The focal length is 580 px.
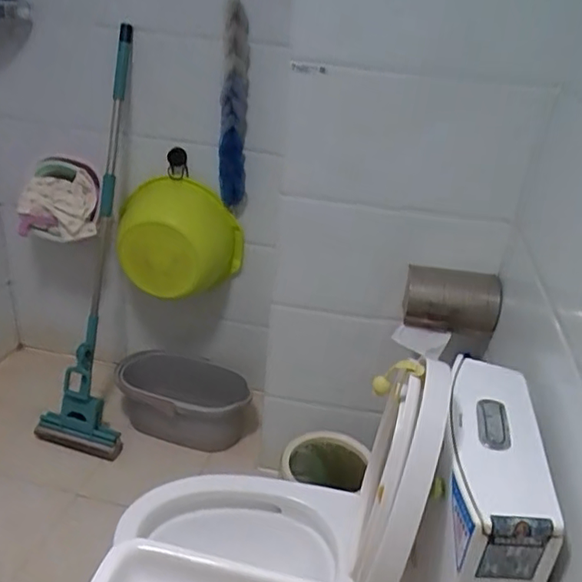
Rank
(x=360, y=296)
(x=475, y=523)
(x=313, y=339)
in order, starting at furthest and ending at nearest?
(x=313, y=339) → (x=360, y=296) → (x=475, y=523)

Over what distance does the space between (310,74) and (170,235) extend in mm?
654

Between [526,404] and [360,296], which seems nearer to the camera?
[526,404]

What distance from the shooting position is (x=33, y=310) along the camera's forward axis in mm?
2096

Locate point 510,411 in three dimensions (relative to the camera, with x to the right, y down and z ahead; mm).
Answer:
(326, 178, 855)

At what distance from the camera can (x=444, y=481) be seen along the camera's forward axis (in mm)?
780

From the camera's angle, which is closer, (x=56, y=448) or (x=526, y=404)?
(x=526, y=404)

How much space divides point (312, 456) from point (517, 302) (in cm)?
63.8

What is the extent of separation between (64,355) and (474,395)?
1.644 metres

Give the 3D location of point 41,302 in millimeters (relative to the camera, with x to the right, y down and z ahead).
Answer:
(-902, 43, 2084)

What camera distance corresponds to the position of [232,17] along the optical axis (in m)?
1.475

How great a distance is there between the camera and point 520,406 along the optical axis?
0.863 m

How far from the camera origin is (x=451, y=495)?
0.735 meters

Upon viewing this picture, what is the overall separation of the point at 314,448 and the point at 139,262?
0.751m

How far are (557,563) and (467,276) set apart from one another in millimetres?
789

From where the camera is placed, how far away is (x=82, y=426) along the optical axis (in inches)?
68.68

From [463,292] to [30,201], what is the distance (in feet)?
4.185

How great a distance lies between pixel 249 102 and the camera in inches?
59.59

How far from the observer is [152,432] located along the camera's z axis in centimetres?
181.5

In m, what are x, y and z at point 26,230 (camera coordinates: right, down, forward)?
(-0.818, -0.186, 1.786)

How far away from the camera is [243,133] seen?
158.4 centimetres

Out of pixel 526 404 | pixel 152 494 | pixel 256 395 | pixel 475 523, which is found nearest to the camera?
pixel 475 523

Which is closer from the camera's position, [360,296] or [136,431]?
[360,296]
